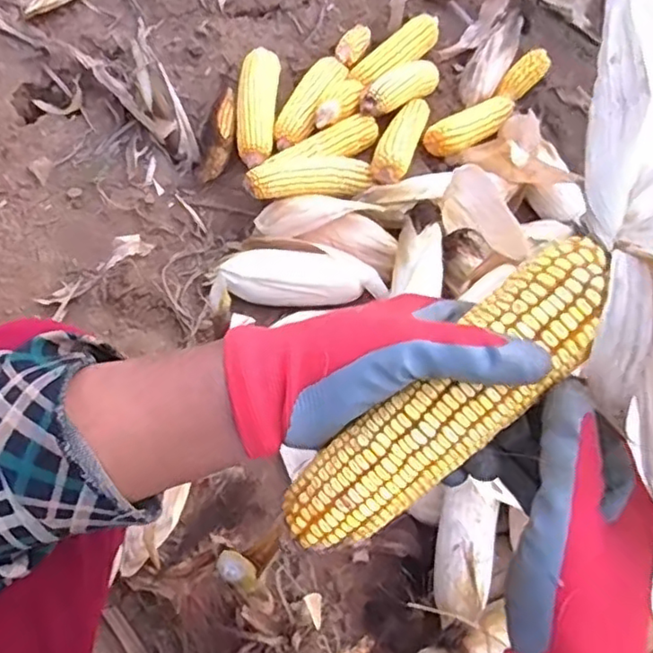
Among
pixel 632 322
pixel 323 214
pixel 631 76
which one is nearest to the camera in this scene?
pixel 632 322

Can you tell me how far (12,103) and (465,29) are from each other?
795 mm

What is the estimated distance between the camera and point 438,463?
28.6 centimetres

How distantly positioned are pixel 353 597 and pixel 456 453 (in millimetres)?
487

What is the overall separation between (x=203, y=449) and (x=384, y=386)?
0.10 meters

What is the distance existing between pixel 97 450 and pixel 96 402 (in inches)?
0.88

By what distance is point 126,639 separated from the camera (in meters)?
0.70

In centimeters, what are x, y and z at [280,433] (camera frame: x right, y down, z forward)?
(-2.3, 5.2, 30.0)

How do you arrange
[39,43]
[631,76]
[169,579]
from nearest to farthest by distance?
[631,76] < [169,579] < [39,43]

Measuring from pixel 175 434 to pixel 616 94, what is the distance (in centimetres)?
27.7

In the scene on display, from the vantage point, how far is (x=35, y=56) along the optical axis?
1.04m

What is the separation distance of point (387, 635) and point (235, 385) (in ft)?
1.63

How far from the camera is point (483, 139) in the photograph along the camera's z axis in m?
0.98

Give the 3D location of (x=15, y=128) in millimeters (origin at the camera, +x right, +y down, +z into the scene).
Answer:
(-492, -313, 966)

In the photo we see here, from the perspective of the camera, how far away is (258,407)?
29.0 centimetres

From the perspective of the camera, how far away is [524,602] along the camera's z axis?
0.28 meters

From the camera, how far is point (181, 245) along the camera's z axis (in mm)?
898

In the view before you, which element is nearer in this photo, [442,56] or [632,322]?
[632,322]

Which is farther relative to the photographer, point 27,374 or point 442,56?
point 442,56

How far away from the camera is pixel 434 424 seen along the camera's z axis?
0.28 metres

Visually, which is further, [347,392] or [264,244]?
[264,244]

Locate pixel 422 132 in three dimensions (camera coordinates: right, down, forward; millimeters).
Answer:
(148, -300, 967)

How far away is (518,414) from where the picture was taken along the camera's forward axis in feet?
0.96
